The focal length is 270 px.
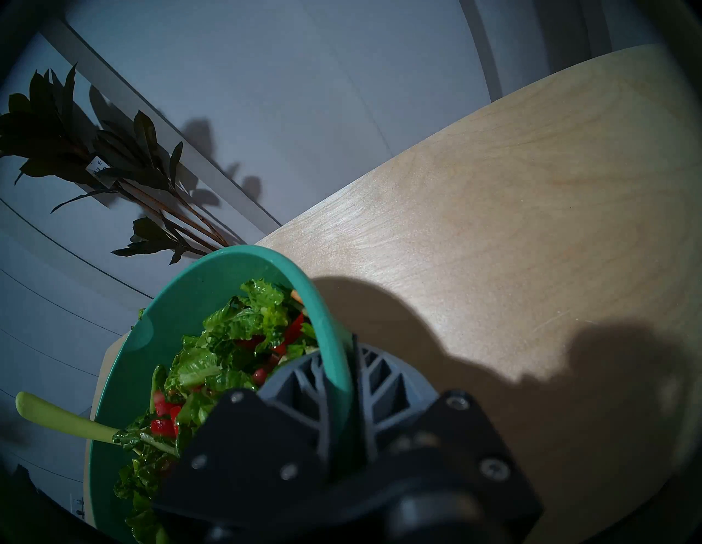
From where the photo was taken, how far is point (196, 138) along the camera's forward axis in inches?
47.29

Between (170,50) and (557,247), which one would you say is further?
(170,50)

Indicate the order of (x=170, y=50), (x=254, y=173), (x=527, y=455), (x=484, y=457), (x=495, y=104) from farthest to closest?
1. (x=254, y=173)
2. (x=170, y=50)
3. (x=495, y=104)
4. (x=527, y=455)
5. (x=484, y=457)

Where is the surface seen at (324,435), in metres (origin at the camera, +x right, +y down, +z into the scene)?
(-0.006, 0.042, 0.065)

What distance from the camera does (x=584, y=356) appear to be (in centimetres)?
10.5

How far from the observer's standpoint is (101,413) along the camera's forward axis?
0.154m

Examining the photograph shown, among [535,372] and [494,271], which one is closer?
[535,372]

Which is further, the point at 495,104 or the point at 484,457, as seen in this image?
the point at 495,104

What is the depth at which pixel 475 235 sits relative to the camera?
16.7 centimetres

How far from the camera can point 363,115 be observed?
4.021ft

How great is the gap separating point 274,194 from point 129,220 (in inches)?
31.12

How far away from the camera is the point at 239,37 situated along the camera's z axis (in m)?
0.909

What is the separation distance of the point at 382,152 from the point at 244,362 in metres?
1.444

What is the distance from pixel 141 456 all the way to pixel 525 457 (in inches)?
8.15

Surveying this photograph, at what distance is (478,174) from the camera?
0.621 feet

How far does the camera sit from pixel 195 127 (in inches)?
45.68

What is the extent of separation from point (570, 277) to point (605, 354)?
43 millimetres

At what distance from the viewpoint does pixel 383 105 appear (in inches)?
44.73

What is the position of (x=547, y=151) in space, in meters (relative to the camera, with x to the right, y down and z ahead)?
(0.141, -0.086, 0.167)

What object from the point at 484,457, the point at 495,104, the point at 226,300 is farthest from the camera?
the point at 495,104

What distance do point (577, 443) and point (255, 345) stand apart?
6.61 inches

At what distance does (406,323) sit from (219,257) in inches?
4.84

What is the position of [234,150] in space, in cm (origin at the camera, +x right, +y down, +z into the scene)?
(-57.3, -61.5, 128.5)
